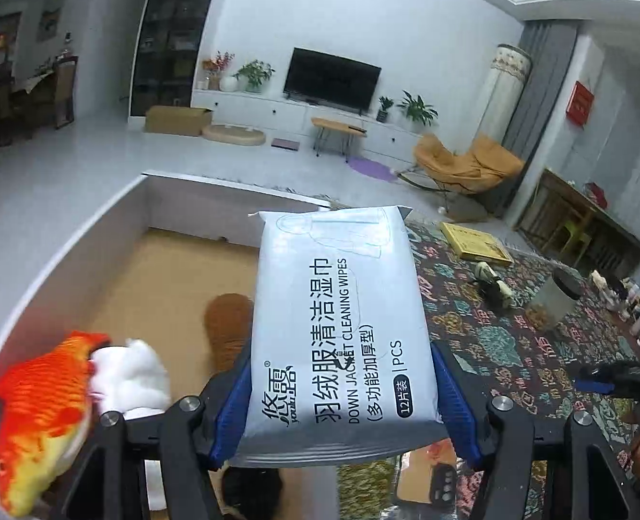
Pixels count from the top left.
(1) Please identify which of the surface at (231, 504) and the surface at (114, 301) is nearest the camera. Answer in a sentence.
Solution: Of the surface at (231, 504) and the surface at (114, 301), the one in front from the camera's view is the surface at (231, 504).
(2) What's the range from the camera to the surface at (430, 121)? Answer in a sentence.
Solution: From where the picture was taken, the surface at (430, 121) is about 2.660 m away.
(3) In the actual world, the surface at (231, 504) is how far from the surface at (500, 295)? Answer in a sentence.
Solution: The vector from the surface at (231, 504) to the surface at (500, 295) has a length of 0.547 m.
